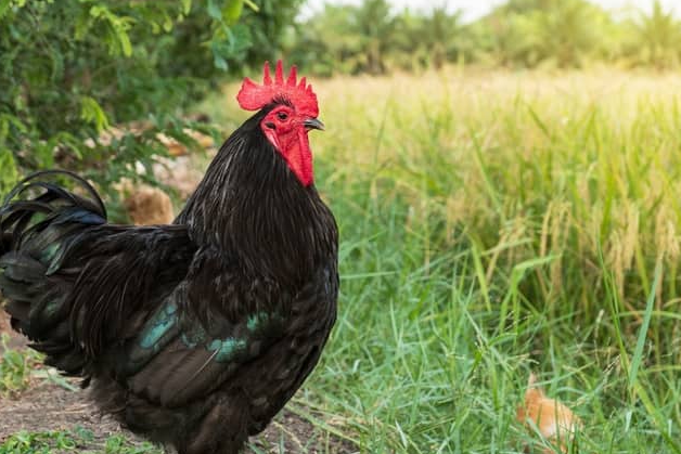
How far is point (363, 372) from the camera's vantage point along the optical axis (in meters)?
4.07

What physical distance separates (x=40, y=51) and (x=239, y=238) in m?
2.73

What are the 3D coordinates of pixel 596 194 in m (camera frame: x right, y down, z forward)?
(1.35, -0.17, 4.93)

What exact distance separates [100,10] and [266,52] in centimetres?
939

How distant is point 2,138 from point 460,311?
2272mm

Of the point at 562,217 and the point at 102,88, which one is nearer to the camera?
the point at 562,217

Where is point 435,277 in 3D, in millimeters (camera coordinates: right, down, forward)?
(477, 256, 4701)

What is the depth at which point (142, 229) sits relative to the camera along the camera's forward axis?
9.64 ft

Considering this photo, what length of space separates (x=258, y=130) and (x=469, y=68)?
793 centimetres

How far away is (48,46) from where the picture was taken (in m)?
4.84

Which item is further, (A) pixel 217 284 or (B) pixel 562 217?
(B) pixel 562 217

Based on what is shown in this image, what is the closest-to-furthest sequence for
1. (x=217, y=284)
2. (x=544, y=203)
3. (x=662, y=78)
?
(x=217, y=284), (x=544, y=203), (x=662, y=78)

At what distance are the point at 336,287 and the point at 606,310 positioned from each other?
83.6 inches

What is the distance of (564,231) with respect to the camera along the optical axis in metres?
4.65

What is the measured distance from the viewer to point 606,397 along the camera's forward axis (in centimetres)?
422

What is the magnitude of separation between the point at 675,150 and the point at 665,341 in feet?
4.37

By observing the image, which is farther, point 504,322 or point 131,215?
point 131,215

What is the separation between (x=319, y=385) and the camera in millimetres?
4054

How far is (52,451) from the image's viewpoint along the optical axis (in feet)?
10.3

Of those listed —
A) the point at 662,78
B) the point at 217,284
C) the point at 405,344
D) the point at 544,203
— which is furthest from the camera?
the point at 662,78

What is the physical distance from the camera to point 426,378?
12.5ft

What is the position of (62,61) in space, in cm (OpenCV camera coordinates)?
(-141, -84, 479)

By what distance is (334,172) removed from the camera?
23.3 ft
